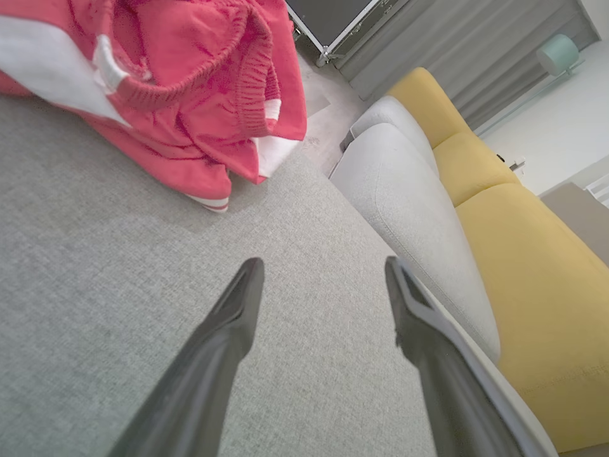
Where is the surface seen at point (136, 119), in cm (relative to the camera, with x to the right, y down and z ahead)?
(-8.5, -5.6, 16.4)

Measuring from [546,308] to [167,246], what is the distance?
3.276 ft

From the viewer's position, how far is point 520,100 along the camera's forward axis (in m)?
3.043

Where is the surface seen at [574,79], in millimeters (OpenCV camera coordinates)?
(2348, -1305, 2524)

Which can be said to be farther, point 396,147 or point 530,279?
point 396,147

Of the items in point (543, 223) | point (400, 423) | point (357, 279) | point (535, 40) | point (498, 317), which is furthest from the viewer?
point (535, 40)

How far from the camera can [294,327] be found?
0.216 metres

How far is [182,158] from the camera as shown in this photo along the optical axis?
19.5 centimetres

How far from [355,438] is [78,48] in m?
0.267

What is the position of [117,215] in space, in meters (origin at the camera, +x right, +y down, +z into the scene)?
(-0.102, -0.007, 0.175)

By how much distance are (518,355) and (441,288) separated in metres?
0.341

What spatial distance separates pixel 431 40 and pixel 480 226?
8.568 feet

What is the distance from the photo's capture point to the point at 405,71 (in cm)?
326.0

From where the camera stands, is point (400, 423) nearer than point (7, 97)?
No

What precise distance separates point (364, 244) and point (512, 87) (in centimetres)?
374.4

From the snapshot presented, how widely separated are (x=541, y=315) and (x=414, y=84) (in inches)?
91.15

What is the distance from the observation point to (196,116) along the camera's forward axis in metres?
0.191

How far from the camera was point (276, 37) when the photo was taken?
0.241m

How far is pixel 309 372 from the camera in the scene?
202 millimetres

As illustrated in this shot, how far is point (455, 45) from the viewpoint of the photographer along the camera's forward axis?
3055mm

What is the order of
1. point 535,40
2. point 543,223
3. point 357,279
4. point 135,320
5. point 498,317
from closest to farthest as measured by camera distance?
point 135,320, point 357,279, point 498,317, point 543,223, point 535,40

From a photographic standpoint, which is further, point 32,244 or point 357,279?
point 357,279

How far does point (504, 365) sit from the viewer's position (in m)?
0.761
